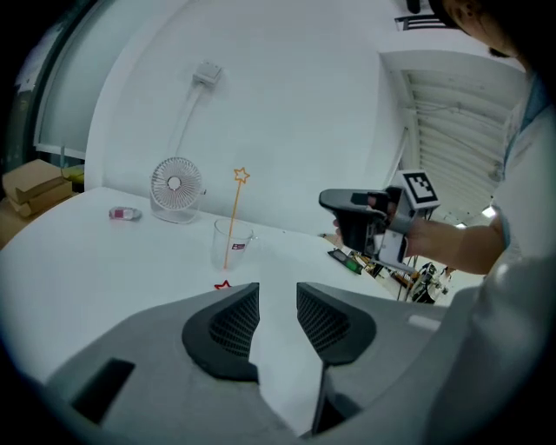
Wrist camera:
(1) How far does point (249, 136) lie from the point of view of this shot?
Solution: Roughly 482 millimetres.
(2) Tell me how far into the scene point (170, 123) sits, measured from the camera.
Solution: Roughly 319 millimetres.
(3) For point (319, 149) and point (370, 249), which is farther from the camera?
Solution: Point (319, 149).
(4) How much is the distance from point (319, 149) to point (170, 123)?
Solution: Roughly 710 millimetres.
